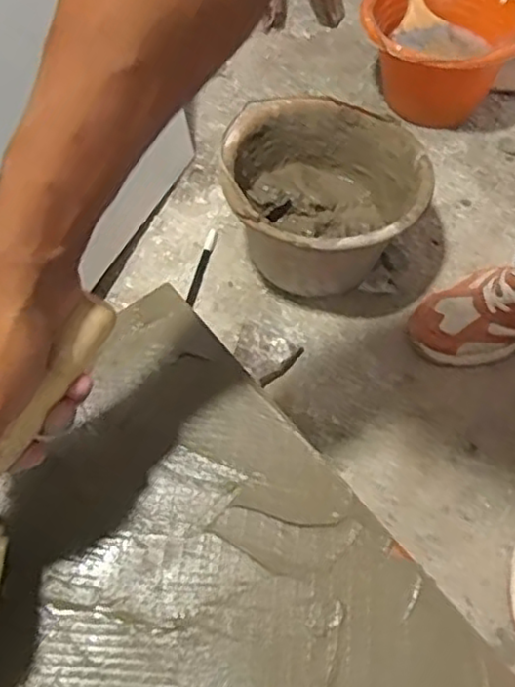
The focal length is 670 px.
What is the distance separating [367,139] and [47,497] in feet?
1.956

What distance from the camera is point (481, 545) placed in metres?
0.711

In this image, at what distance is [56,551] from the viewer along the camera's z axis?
49.5 centimetres

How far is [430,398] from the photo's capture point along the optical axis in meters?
0.800

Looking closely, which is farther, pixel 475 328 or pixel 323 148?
pixel 323 148

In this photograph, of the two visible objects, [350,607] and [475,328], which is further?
[475,328]

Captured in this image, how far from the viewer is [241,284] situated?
34.21 inches

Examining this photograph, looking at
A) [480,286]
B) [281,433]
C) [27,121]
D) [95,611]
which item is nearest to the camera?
[27,121]

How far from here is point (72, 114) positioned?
0.320m

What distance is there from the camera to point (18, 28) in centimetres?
57.5

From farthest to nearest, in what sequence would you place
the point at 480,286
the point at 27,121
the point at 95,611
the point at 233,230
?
the point at 233,230
the point at 480,286
the point at 95,611
the point at 27,121

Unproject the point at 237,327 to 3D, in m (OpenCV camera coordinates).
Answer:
(-0.023, -0.024, 0.836)

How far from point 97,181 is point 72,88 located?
4.9 centimetres

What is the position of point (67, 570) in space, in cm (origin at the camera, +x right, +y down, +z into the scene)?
(-12.5, 14.9, 48.9)

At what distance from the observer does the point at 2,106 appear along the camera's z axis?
22.85 inches

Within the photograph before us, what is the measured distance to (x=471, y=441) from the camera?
0.775m

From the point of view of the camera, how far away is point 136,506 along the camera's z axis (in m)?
0.508

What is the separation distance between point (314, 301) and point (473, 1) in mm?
581

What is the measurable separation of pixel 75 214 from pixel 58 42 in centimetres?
8.4

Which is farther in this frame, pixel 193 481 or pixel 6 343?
pixel 193 481

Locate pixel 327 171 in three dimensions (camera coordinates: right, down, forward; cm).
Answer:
(9.6, -23.7, 89.0)

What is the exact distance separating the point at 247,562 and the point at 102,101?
32.5cm

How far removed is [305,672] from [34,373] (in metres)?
0.262
